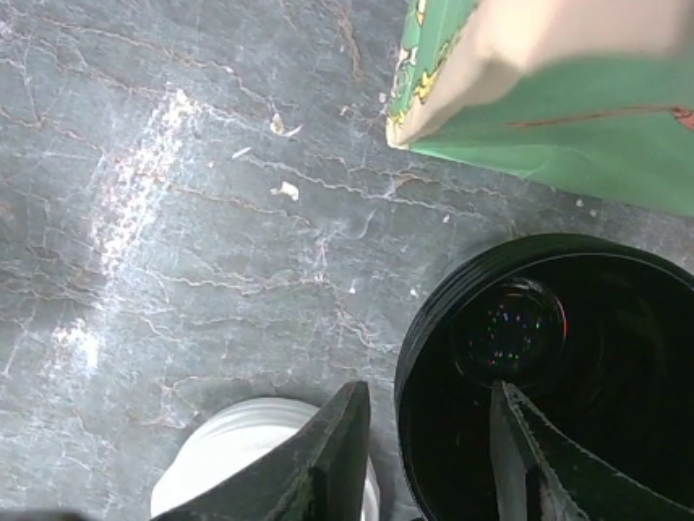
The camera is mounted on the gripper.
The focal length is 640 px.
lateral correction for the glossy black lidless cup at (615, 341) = right
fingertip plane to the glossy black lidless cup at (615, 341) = 4cm
